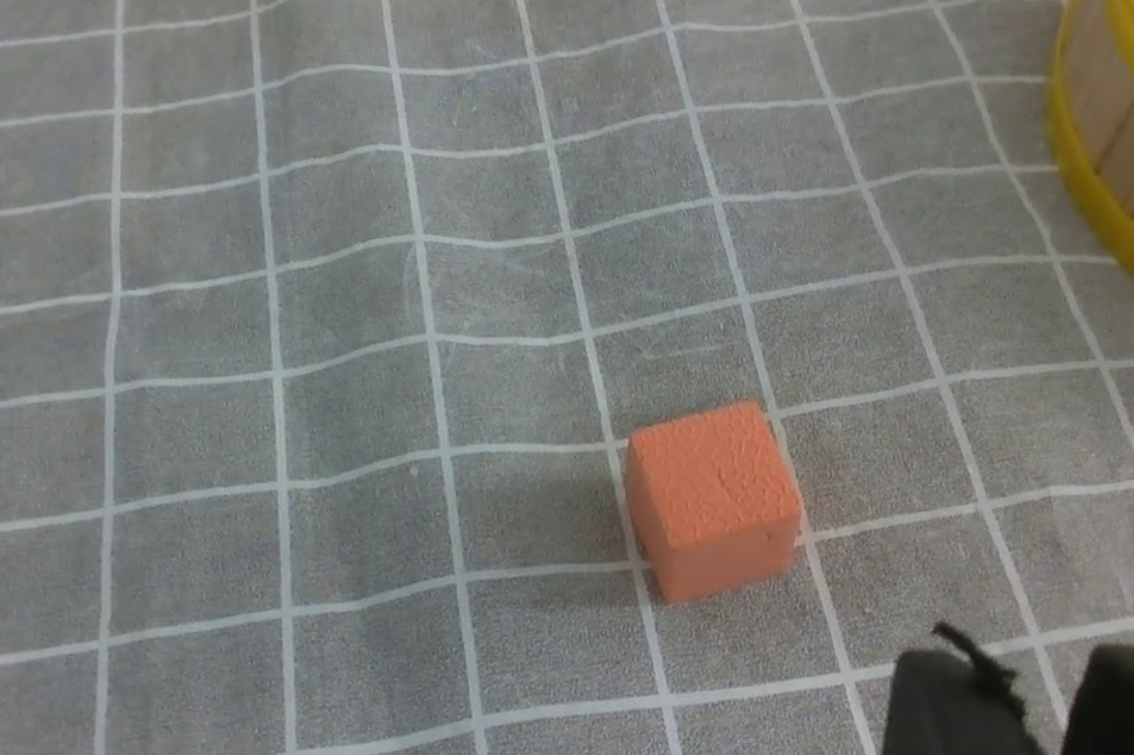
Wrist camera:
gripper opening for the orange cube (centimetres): 4.2
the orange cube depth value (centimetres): 31.6
